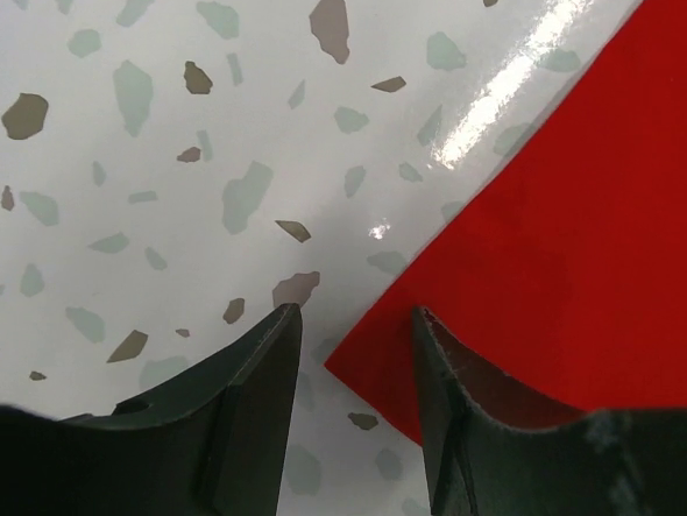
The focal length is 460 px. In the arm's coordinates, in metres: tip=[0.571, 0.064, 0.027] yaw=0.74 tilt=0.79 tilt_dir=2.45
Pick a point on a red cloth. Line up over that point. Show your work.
Red cloth: pixel (590, 271)
Spot straight below the gripper: (359, 310)
Gap right in the image ≈ 0.077 m
Gap up in the image ≈ 0.014 m
Image right, in the arm's axes = (cos(yaw), sin(yaw)) = (cos(0.74), sin(0.74)) = (0.738, 0.674)
Image up, in the arm's axes = (-sin(yaw), cos(yaw)) = (-0.674, 0.738)
Move = gap right × image right + gap up × image up = 0.077 × (0.738, 0.674) + 0.014 × (-0.674, 0.738) = (0.047, 0.062) m
Goal = tip + move = (0.571, 0.064) + (0.047, 0.062) = (0.618, 0.126) m
Distance to move = √(0.047² + 0.062²) = 0.078 m
Lined up to begin with (within 0.02 m)? 0.078 ≥ 0.02, so no
